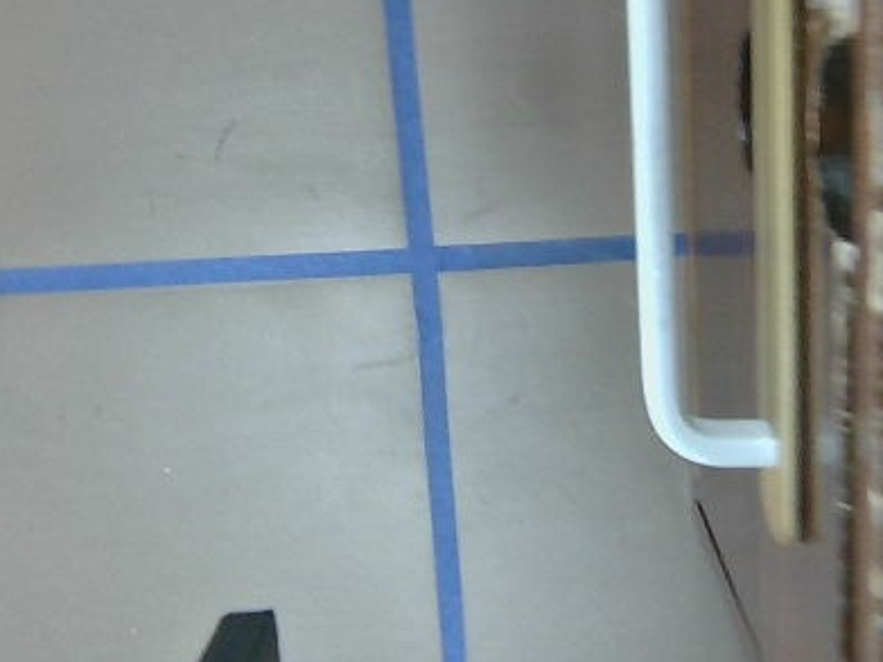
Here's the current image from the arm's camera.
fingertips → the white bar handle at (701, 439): 9.7 cm
